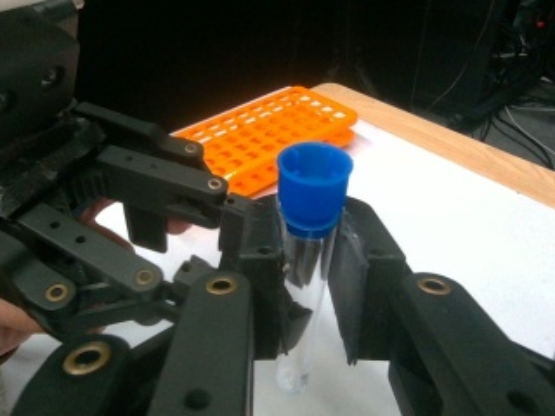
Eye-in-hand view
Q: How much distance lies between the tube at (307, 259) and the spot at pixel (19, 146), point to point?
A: About 4.0in, straight-line.
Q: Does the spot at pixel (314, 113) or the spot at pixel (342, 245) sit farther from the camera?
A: The spot at pixel (314, 113) is deeper.
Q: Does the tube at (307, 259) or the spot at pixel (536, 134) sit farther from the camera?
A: The spot at pixel (536, 134) is more distant.
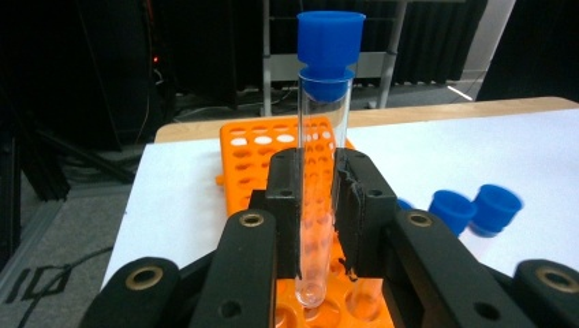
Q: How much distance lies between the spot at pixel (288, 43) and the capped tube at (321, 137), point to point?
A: About 75.9in, straight-line.
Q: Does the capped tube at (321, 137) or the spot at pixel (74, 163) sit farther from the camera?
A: The spot at pixel (74, 163) is deeper.
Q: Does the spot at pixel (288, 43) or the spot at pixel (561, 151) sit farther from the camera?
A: The spot at pixel (288, 43) is more distant.
